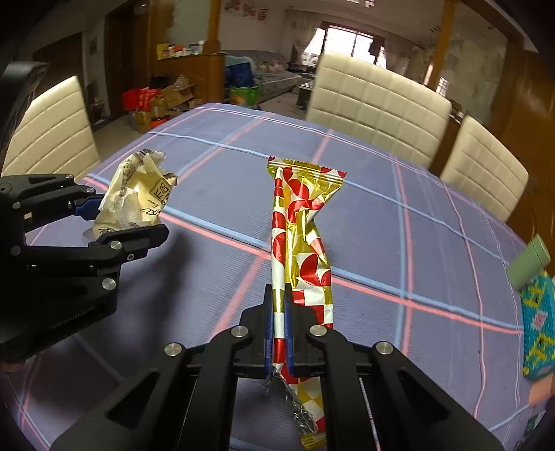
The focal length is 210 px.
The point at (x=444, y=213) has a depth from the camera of 309 mm.
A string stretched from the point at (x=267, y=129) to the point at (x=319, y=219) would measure 254 mm.
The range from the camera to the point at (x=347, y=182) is 307 mm.
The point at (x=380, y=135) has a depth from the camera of 511 mm.
